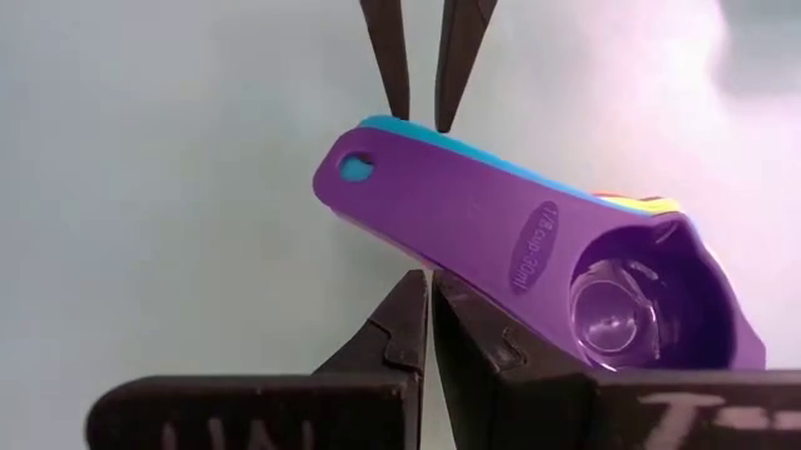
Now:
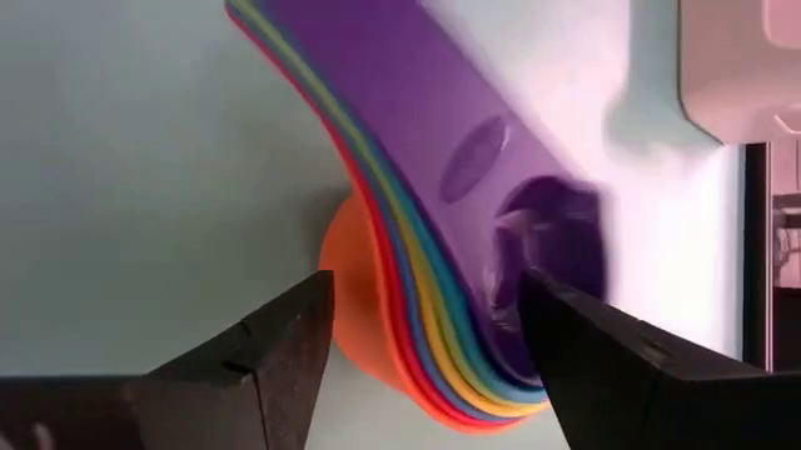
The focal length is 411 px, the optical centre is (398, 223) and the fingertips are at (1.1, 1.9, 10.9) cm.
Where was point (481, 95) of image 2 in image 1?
[526, 192]
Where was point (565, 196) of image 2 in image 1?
[646, 230]
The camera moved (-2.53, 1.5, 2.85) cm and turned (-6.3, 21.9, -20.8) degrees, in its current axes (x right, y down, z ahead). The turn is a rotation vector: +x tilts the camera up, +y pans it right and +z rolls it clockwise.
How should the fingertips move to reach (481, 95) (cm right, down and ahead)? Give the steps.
Same point in image 1: (526, 192)
Lens distortion: small
Without the rotation = (526, 192) rotated by (6.3, -21.9, 20.8) degrees = (379, 167)
Disparity in x = 379 − 481 = -102 px
Pixels from centre = 379 − 398 = -19 px
Depth = (focal length × move right − pixels from centre × move ahead) ÷ disparity = (411 × (-2.53) − (-19) × 2.85) ÷ (-102) = (-1039.83 − (-54.15)) ÷ (-102) = -985.68 ÷ (-102) = 9.7 cm
Right of the camera = (x − centre x) × depth ÷ focal length = (481 − 398) × 9.7 ÷ 411 = 2.0 cm
Down from the camera = (y − centre y) × depth ÷ focal length = (95 − 223) × 9.7 ÷ 411 = -3.0 cm
Offset = (right, down, depth) − fingertips = (2.0, -3.0, 9.7) − (1.1, 1.9, 10.9) = (0.9, -4.9, -1.2) cm
Between the fingers? no
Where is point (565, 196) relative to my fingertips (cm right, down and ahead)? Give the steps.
Same point in image 1: (646, 230)
Lens distortion: small
Without the rotation = (646, 230) rotated by (6.3, -21.9, 20.8) degrees = (459, 237)
Disparity in x = 459 − 565 = -106 px
Pixels from centre = 459 − 398 = 61 px
Depth = (focal length × move right − pixels from centre × move ahead) ÷ disparity = (411 × (-2.53) − 61 × 2.85) ÷ (-106) = (-1039.83 − 173.85) ÷ (-106) = -1213.68 ÷ (-106) = 11.4 cm
Right of the camera = (x − centre x) × depth ÷ focal length = (565 − 398) × 11.4 ÷ 411 = 4.6 cm
Down from the camera = (y − centre y) × depth ÷ focal length = (196 − 223) × 11.4 ÷ 411 = -0.7 cm
Offset = (right, down, depth) − fingertips = (4.6, -0.7, 11.4) − (1.1, 1.9, 10.9) = (3.5, -2.6, 0.5) cm
Between the fingers? no
